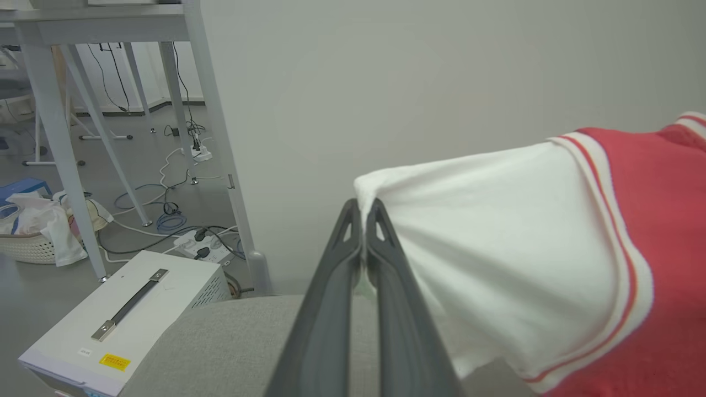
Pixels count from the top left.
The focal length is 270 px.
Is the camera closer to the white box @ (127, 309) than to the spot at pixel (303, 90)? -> no
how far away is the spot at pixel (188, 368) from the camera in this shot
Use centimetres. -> about 33 centimetres
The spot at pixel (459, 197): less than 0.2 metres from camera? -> yes
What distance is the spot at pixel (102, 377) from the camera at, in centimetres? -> about 47 centimetres
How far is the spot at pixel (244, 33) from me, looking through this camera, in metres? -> about 0.41 metres
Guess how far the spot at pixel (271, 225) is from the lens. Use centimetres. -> about 61 centimetres
